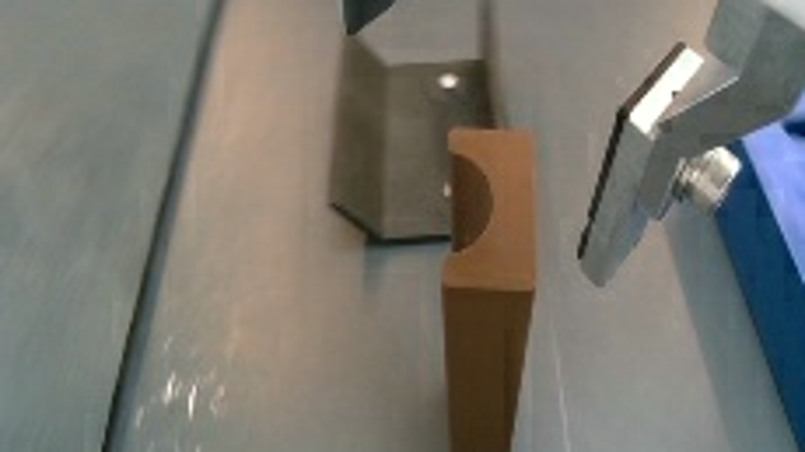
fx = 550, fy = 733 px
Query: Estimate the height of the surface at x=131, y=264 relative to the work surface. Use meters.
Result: Roughly 0.016 m.
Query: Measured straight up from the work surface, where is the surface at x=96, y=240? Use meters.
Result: Roughly 0.030 m.
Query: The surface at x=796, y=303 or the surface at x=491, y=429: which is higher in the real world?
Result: The surface at x=491, y=429.
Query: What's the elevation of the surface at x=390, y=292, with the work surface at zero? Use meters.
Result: Roughly 0.000 m.
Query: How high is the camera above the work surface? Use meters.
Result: Roughly 0.290 m.
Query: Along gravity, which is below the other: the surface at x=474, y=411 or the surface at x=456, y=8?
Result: The surface at x=456, y=8.
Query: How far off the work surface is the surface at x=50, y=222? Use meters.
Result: Roughly 0.047 m.
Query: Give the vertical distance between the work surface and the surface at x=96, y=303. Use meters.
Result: Roughly 0.024 m.
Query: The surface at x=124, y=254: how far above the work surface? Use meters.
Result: Roughly 0.019 m.
